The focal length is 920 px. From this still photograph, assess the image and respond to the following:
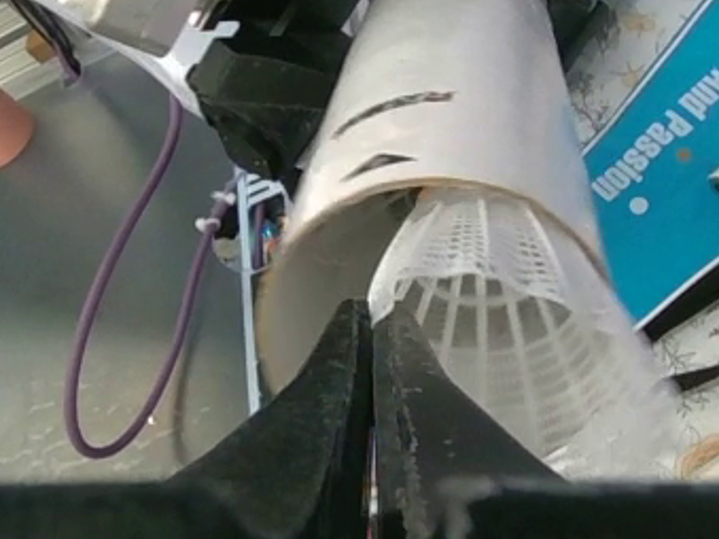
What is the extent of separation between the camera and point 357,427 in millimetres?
91

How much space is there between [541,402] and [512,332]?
14 millimetres

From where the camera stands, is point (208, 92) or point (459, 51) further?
point (208, 92)

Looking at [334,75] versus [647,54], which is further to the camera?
[647,54]

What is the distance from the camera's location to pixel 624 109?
21.59 inches

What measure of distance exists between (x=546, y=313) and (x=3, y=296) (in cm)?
67.3

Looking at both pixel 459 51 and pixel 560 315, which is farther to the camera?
pixel 459 51

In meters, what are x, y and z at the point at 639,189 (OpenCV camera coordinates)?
(0.161, -0.046, 0.520)

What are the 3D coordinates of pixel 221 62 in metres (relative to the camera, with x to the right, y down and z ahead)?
(-0.044, -0.066, 0.291)

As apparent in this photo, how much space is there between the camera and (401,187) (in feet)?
0.502

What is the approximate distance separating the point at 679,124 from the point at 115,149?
0.464m

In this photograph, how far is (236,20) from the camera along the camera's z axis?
32.0cm

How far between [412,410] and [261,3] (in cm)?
25.1

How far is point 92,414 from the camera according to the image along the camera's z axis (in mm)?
646

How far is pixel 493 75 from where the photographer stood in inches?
7.82

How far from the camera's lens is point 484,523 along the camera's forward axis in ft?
0.111

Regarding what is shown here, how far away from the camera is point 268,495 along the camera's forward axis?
0.074 meters
